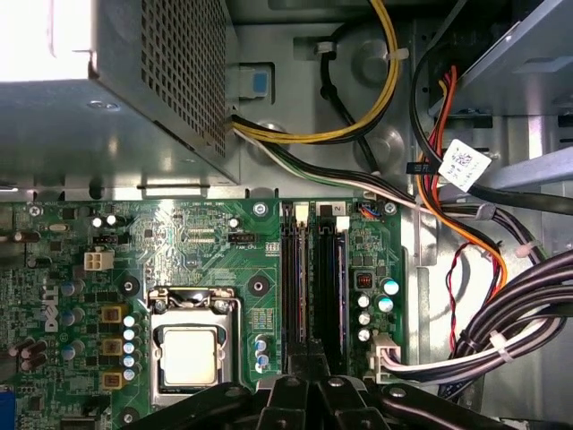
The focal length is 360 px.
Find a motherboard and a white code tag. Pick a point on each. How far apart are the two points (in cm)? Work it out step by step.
Motherboard: pixel (138, 305), depth ≈ 20.1 cm
White code tag: pixel (464, 165), depth ≈ 11.8 cm
Gap across the image ≈ 15.8 cm
Depth gap = 20.1 - 11.8 = 8.3 cm
Total distance = sqrt(gap across the image^2 + depth gap^2) = sqrt(15.8^2 + 8.3^2) = 17.8 cm
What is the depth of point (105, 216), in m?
0.204
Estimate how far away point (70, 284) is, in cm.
19.6
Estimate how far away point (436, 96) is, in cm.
19.1
